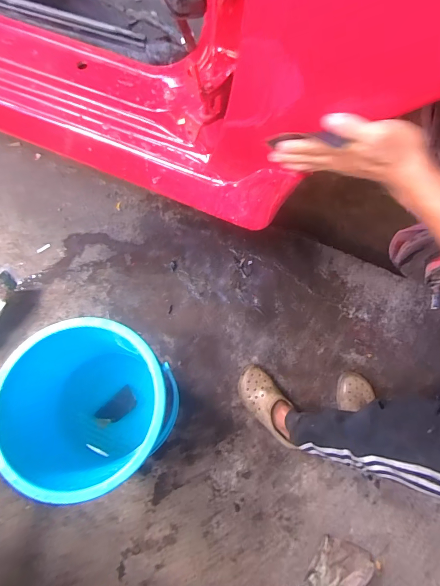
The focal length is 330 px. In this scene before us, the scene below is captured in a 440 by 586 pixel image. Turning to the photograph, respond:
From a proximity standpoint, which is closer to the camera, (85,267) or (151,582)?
(151,582)

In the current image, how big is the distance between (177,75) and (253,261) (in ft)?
2.061

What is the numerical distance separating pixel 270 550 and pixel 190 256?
819 mm

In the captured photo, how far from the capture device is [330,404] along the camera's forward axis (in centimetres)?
92.6

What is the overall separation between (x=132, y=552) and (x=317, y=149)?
95.7 cm

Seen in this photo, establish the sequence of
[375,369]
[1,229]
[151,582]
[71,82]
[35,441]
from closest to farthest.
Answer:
1. [71,82]
2. [35,441]
3. [151,582]
4. [375,369]
5. [1,229]

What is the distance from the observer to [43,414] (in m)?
0.762

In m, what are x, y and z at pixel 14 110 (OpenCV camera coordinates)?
(-0.352, -0.313, 0.565)

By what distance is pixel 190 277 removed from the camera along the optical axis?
1.047m

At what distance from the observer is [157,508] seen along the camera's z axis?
0.839 meters

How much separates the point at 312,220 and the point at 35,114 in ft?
2.997

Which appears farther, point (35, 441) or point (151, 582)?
point (151, 582)

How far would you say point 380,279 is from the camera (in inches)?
42.15

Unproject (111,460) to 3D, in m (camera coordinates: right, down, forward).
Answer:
(-0.240, 0.372, 0.732)

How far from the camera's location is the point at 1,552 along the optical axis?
0.787 m

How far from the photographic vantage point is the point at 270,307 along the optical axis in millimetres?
1026

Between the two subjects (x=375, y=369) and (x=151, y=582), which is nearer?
(x=151, y=582)

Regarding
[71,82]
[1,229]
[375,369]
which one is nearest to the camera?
[71,82]

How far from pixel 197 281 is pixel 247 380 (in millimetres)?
343

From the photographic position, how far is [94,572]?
79.1cm

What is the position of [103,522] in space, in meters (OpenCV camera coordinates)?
(-0.291, 0.575, 0.826)

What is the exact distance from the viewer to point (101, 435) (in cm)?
79.4

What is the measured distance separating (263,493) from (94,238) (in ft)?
2.957
